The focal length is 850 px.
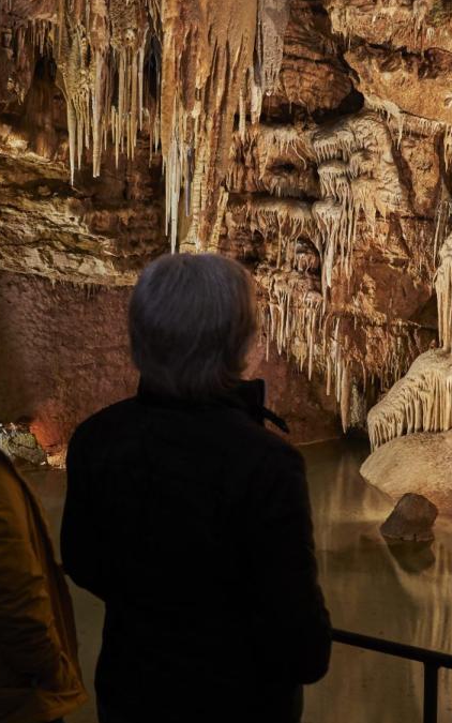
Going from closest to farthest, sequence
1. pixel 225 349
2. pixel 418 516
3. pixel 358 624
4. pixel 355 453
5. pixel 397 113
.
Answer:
1. pixel 225 349
2. pixel 358 624
3. pixel 418 516
4. pixel 397 113
5. pixel 355 453

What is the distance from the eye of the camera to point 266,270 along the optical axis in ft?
33.2

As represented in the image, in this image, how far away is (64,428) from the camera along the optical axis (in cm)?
1078

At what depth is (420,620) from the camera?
5479 mm

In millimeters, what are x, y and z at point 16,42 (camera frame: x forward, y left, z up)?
(7078, 1750, 2667)

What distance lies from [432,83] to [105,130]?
10.7 ft

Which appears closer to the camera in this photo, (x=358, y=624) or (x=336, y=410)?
(x=358, y=624)

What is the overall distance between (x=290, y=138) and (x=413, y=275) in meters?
2.09

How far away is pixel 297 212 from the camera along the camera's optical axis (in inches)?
378

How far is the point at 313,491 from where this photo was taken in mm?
9259

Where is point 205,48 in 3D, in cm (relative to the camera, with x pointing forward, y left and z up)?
(743, 18, 274)

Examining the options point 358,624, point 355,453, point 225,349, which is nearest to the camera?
point 225,349

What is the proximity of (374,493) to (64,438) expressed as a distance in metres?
4.03

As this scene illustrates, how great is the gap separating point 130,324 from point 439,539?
6.63m

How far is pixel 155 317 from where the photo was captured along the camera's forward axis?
3.87 feet

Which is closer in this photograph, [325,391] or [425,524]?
[425,524]

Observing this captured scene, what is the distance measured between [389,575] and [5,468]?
5344 mm

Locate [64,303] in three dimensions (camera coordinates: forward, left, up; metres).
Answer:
(10.75, 2.05, 0.74)

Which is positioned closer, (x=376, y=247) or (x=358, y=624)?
(x=358, y=624)

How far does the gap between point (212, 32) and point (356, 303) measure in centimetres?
384

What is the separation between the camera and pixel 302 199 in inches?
383

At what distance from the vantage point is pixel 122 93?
8.10 m

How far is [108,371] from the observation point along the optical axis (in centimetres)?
1106
